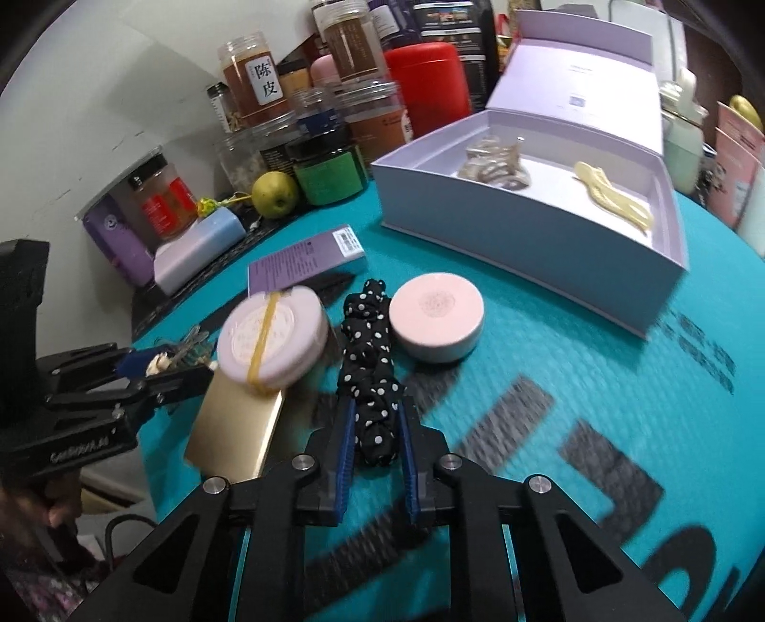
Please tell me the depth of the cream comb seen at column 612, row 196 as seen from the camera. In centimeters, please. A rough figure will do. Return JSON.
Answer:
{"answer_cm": 19}
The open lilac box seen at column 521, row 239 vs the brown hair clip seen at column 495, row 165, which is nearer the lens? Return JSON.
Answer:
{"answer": "open lilac box"}
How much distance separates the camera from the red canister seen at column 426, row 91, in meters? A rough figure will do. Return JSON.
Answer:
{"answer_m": 0.26}
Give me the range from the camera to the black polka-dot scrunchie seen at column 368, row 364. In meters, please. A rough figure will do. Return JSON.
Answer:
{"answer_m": 0.13}
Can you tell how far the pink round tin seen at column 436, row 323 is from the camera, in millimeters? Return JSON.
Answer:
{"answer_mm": 142}
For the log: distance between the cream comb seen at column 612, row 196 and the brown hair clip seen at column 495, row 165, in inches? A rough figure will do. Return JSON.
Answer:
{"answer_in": 5}
